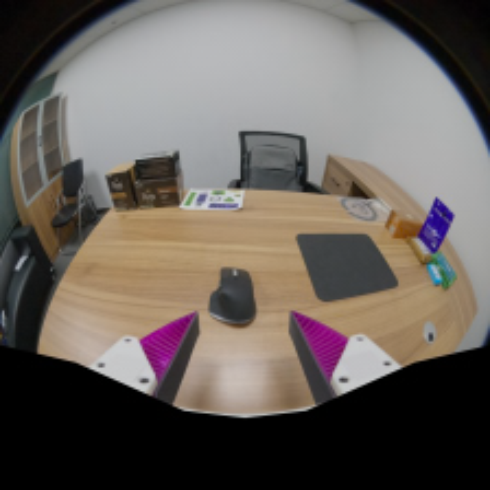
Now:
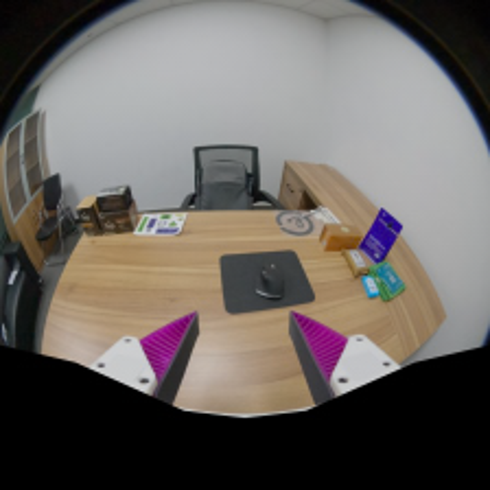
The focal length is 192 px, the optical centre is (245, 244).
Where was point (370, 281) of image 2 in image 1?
[434, 268]
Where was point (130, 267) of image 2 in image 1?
[177, 244]
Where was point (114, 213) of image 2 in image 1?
[157, 180]
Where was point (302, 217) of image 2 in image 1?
[364, 204]
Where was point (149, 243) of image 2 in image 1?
[202, 218]
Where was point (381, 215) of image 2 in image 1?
[436, 205]
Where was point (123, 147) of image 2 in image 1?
[155, 134]
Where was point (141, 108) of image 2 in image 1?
[175, 94]
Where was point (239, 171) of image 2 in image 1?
[289, 158]
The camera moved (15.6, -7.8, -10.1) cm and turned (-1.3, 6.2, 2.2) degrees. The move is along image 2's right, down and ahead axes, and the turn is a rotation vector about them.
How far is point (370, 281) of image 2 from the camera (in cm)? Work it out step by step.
Match in image 1: (434, 268)
Lens distortion: too large to triangulate
Estimated depth ≈ 54.0 cm
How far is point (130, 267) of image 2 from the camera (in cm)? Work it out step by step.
Match in image 1: (177, 244)
Lens distortion: too large to triangulate
Estimated depth ≈ 53.1 cm
